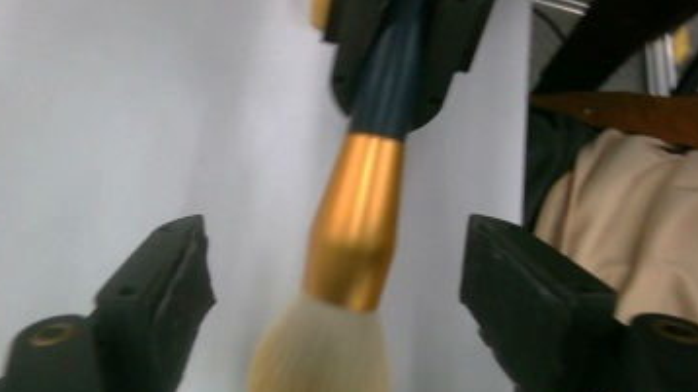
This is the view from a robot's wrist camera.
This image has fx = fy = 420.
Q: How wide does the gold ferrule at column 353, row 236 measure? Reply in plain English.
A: To grasp the gold ferrule at column 353, row 236, the gripper must open about 2.1 centimeters.
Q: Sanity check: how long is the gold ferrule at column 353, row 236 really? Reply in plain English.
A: Along its longest axis, the gold ferrule at column 353, row 236 measures 4.5 centimeters.
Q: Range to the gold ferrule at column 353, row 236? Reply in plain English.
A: Along the camera's viewing axis, the gold ferrule at column 353, row 236 is 10.9 centimeters out.
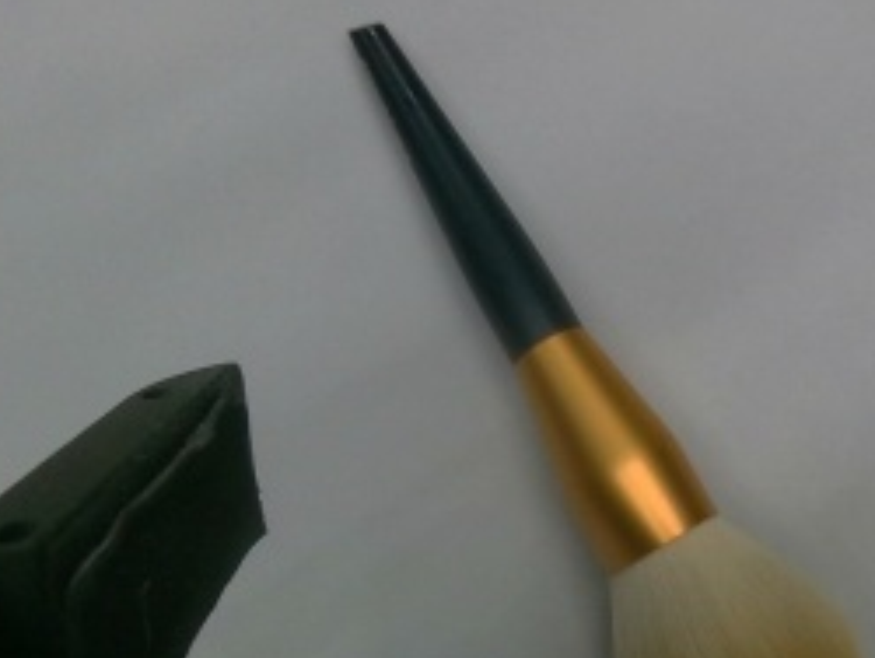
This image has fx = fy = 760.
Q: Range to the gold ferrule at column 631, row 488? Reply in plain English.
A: Along the camera's viewing axis, the gold ferrule at column 631, row 488 is 14.0 centimeters out.
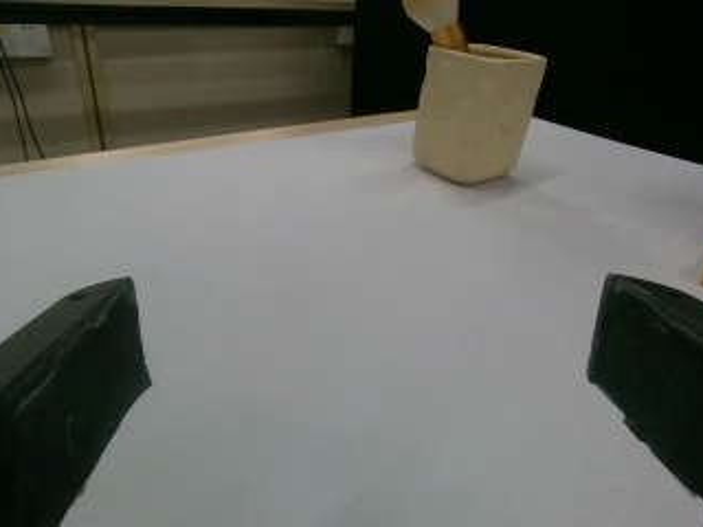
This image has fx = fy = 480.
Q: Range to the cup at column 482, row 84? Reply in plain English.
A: Along the camera's viewing axis, the cup at column 482, row 84 is 38.3 centimeters out.
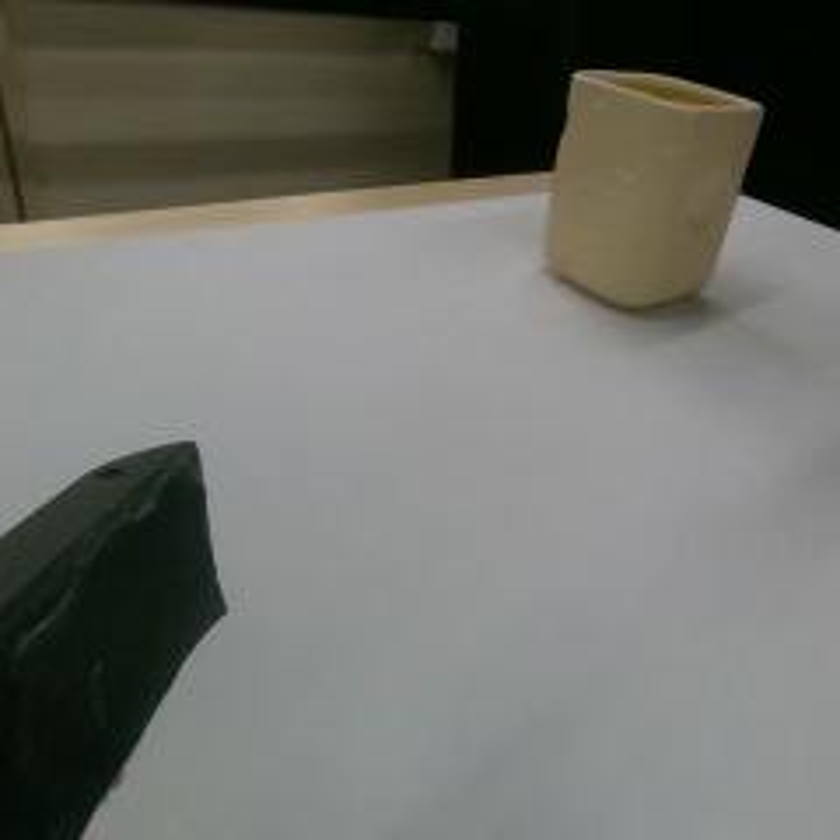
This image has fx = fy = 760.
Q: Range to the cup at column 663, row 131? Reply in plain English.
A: Along the camera's viewing axis, the cup at column 663, row 131 is 36.0 centimeters out.
